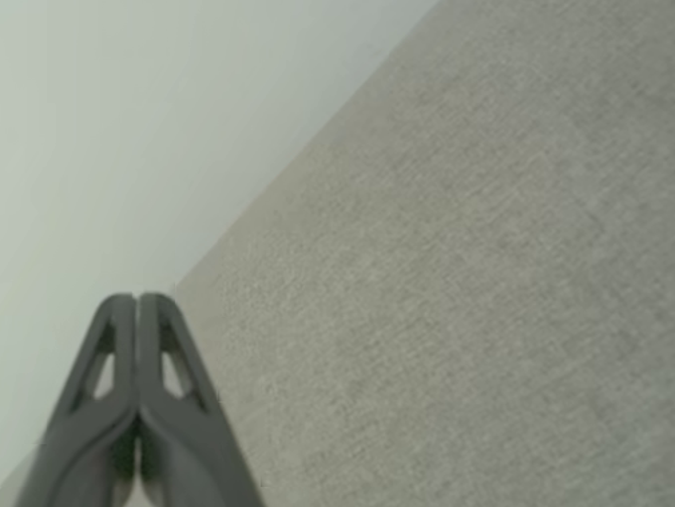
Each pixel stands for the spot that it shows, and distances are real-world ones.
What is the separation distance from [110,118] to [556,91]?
0.425m

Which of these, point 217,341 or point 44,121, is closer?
point 217,341

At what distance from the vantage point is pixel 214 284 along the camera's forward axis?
457mm

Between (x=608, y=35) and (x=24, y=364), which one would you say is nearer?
(x=608, y=35)

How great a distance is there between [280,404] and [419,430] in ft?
0.279

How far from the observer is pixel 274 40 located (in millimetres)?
587

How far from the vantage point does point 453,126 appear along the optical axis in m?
0.332

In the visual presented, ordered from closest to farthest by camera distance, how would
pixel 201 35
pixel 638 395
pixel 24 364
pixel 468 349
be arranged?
pixel 638 395 < pixel 468 349 < pixel 201 35 < pixel 24 364

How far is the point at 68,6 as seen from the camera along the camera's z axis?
21.02 inches

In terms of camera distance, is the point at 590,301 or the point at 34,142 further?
the point at 34,142

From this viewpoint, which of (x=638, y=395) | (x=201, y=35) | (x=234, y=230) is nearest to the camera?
(x=638, y=395)

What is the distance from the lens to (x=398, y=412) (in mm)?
260

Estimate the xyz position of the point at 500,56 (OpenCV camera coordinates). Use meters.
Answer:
(0.071, -0.090, 0.337)

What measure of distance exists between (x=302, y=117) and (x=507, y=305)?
415mm

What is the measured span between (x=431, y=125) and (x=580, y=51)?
0.074 metres

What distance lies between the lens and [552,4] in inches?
12.91

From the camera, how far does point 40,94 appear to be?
0.569 metres

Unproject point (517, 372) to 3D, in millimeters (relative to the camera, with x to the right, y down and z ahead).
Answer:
(55, 38, 235)

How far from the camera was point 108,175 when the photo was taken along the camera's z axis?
2.065 feet

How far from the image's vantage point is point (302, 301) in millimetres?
347

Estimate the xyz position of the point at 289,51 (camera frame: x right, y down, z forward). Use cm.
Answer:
(-4.2, -17.7, 59.5)

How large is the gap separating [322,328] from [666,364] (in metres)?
0.149
